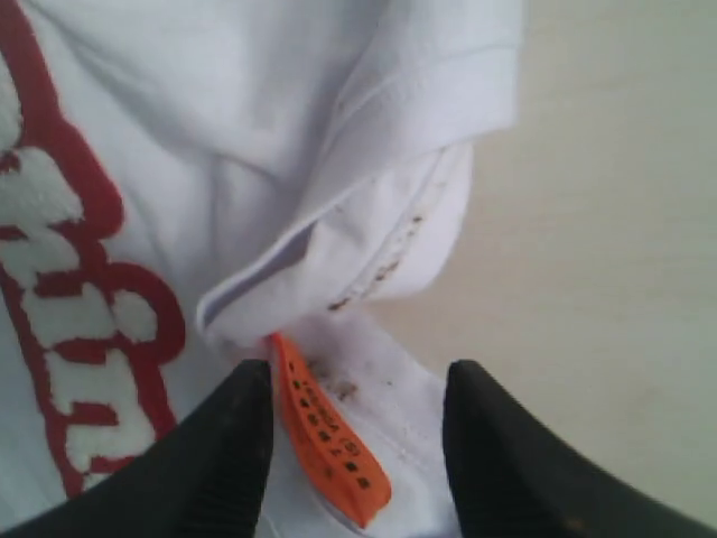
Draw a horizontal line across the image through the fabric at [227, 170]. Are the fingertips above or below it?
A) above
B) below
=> B)
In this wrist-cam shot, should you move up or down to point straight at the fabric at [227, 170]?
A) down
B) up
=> B)
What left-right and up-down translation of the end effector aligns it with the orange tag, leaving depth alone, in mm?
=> 3 millimeters to the left; 15 millimeters down.
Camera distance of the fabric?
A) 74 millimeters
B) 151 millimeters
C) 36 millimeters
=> B)
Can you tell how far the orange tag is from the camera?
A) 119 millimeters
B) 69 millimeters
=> A)
